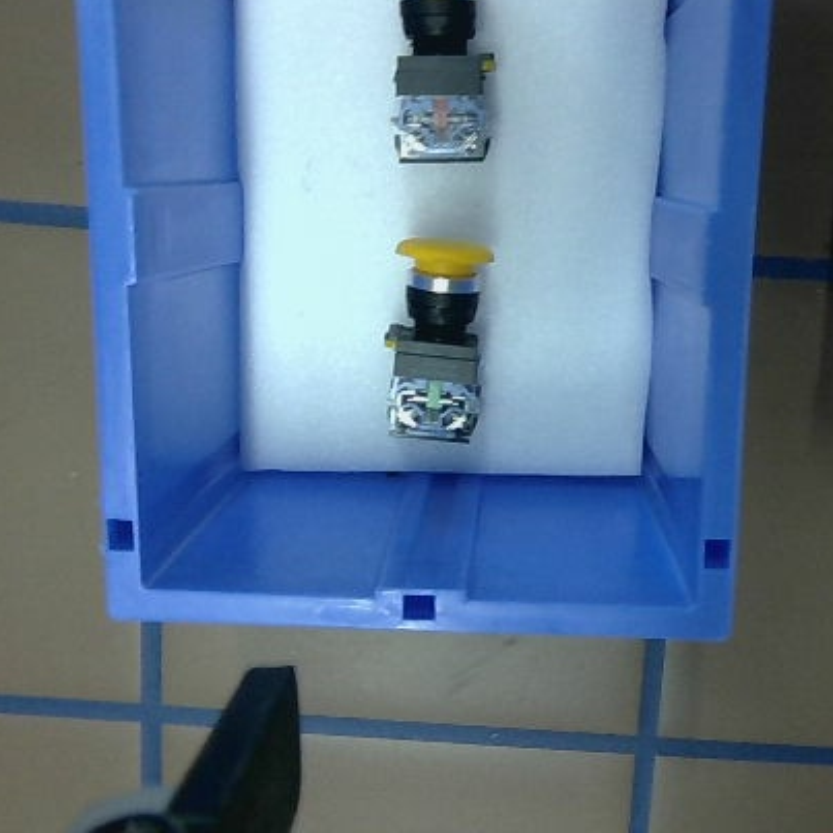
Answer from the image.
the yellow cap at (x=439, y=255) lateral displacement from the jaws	left by 48 millimeters
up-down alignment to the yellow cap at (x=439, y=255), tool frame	up by 67 millimeters
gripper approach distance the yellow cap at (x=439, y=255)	242 millimeters
